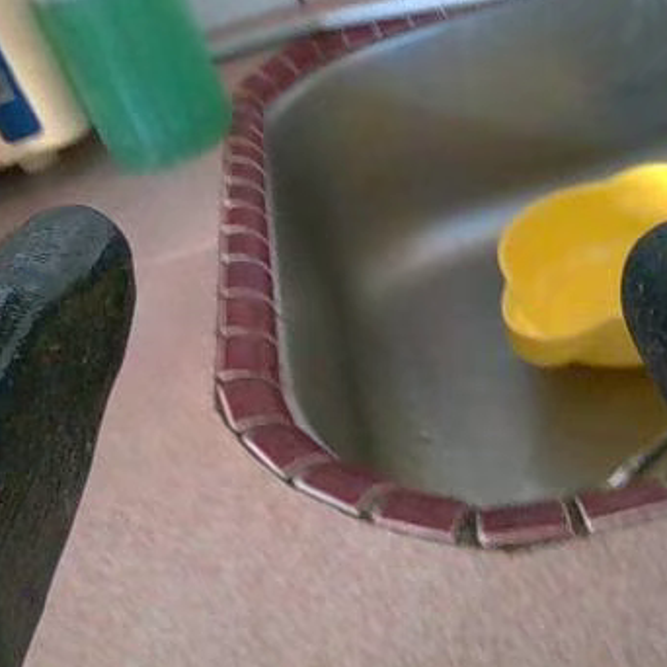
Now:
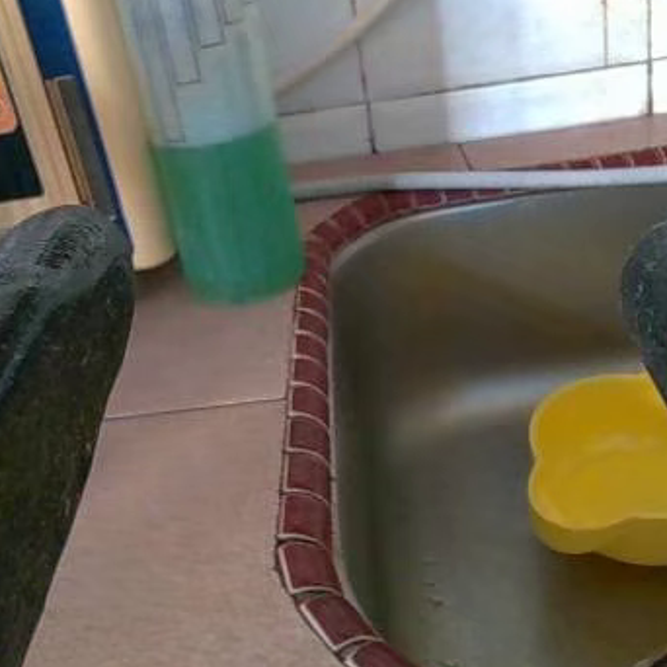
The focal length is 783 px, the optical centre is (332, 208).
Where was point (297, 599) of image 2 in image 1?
[240, 433]
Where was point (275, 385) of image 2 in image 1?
[208, 234]
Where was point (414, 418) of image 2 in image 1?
[381, 265]
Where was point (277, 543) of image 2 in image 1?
[217, 383]
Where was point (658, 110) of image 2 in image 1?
out of view
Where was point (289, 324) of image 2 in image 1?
[219, 174]
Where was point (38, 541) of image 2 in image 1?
on the gripper
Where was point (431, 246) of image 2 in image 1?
[372, 84]
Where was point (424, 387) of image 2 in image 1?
[387, 232]
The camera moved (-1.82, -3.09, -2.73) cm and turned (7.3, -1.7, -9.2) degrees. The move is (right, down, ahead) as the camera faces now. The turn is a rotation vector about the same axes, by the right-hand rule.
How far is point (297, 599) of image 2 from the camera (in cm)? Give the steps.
Match in image 1: (240, 433)
Lens distortion: small
Corrected for the turn = (240, 433) rotated by (-7.3, 1.7, 9.2) degrees = (215, 527)
Disparity in x = 215 - 297 = -82 px
Pixels from centre = 215 - 332 = -117 px
Depth = (focal length * move right - pixels from centre * move ahead) / disparity = (783 * (-1.82) - (-117) * (-2.73)) / (-82) = (-1425.06 - 319.41) / (-82) = -1744.47 / (-82) = 21.3 cm
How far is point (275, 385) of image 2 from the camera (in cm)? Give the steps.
Match in image 1: (208, 234)
Lens distortion: small
Corrected for the turn = (208, 234) rotated by (-7.3, 1.7, 9.2) degrees = (220, 316)
Disparity in y = 316 - 385 = -69 px
Pixels from centre = 316 - 208 = 108 px
Depth = (focal length * move down - pixels from centre * move ahead) / disparity = (783 * (-3.09) - 108 * (-2.73)) / (-69) = (-2419.47 - (-294.84)) / (-69) = -2124.63 / (-69) = 30.8 cm
